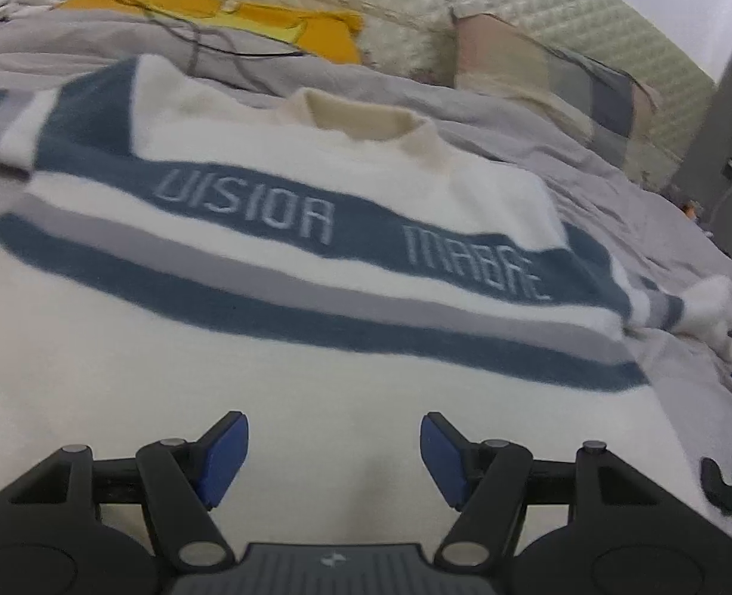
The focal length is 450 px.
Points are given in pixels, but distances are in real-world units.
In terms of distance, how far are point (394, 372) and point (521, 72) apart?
927mm

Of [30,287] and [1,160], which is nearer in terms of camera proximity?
[30,287]

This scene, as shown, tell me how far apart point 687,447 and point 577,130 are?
35.56 inches

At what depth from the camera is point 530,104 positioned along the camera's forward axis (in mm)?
894

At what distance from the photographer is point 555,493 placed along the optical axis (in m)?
0.090

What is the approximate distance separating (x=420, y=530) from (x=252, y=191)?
25.4 centimetres

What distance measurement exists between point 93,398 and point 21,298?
6.6 centimetres

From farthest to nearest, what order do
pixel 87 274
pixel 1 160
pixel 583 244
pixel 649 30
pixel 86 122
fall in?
pixel 649 30
pixel 583 244
pixel 86 122
pixel 1 160
pixel 87 274

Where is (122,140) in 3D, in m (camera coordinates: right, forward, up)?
(-0.193, 0.305, 0.129)

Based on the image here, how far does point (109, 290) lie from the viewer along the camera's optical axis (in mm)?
199

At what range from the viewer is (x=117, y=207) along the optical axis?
0.246m

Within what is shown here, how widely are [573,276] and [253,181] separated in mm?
281

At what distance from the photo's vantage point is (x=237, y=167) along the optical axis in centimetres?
33.4

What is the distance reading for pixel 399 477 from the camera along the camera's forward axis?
0.607 feet

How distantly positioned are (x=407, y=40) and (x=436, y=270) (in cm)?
88.5

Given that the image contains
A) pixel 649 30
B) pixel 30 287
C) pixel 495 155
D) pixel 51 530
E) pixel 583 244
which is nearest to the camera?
pixel 51 530

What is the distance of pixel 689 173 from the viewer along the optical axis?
4.272ft

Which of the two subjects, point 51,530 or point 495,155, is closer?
point 51,530

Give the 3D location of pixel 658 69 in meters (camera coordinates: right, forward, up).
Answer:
(0.910, 1.019, 0.707)

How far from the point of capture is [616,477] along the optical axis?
0.264 feet

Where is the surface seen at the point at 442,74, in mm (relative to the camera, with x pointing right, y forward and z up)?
(199, 1021, 562)

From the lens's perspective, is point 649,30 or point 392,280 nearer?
point 392,280

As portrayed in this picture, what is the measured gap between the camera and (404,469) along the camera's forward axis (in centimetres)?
18.9
